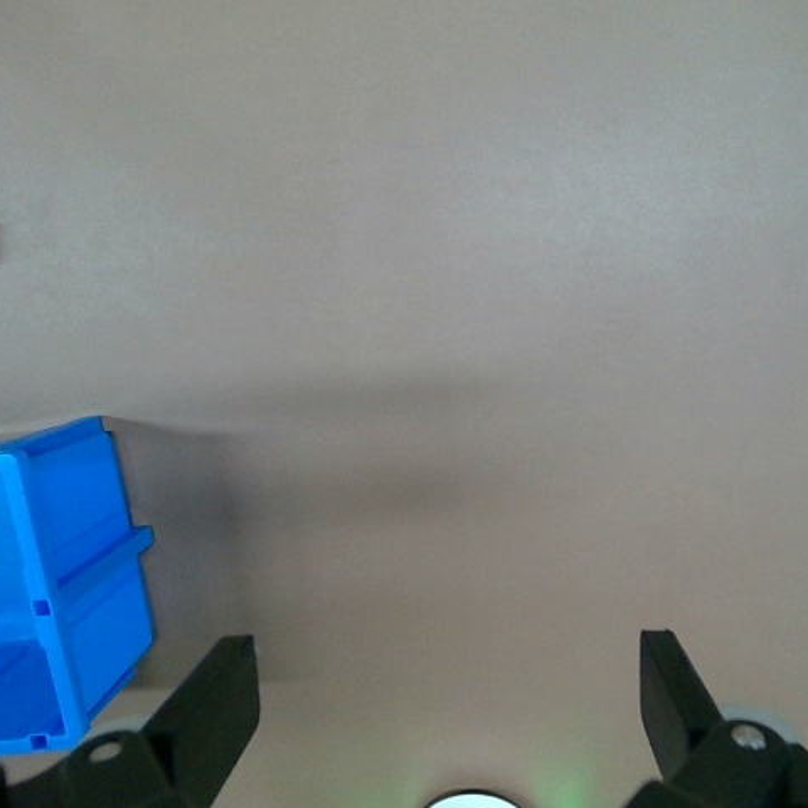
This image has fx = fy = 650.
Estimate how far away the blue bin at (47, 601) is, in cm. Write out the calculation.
Real size ≈ 25.8 cm
Opposite edges: (51, 430), (51, 748)
Size in pixels = 748 - 430 = 318 px
Distance = focal length × real size / size in pixels = 650 × 25.8 / 318 = 52.7 cm
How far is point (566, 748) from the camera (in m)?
0.683
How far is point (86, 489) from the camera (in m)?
0.574
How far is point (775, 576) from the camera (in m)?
0.637
